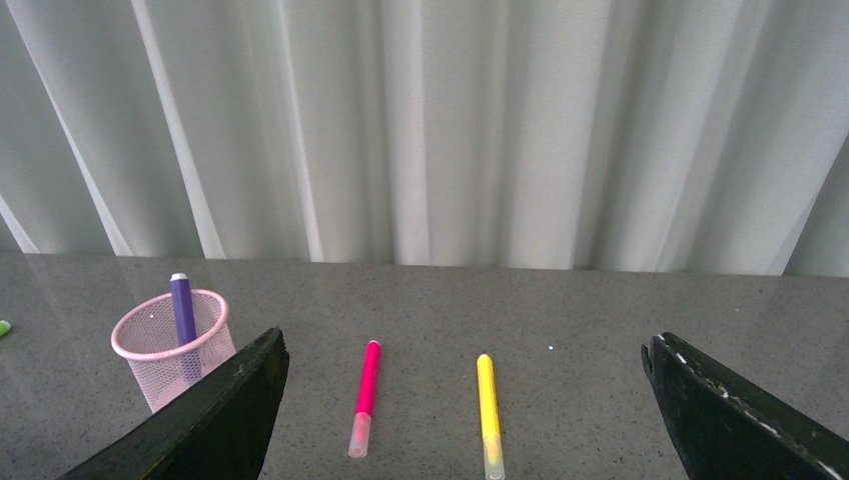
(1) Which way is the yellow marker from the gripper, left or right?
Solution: Right.
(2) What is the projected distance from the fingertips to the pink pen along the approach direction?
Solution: About 16.9cm.
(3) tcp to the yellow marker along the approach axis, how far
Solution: About 18.4cm.
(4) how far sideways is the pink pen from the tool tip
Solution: Left 6.2cm.
